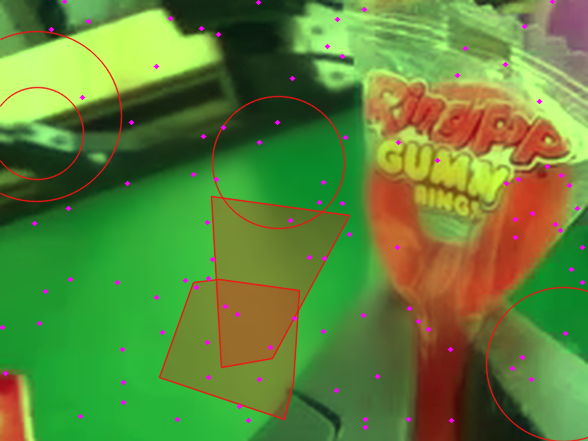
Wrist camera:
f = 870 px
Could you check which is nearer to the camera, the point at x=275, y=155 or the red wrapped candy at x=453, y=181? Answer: red wrapped candy at x=453, y=181
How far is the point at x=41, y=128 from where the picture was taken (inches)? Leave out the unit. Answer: 22.7
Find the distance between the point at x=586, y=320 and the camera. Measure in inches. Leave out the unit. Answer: 17.9
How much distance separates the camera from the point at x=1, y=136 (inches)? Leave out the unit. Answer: 22.1
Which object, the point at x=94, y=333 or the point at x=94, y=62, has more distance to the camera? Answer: point at x=94, y=62
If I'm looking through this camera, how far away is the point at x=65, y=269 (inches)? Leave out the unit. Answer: 22.3
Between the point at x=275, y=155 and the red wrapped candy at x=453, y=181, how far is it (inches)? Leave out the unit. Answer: 19.7
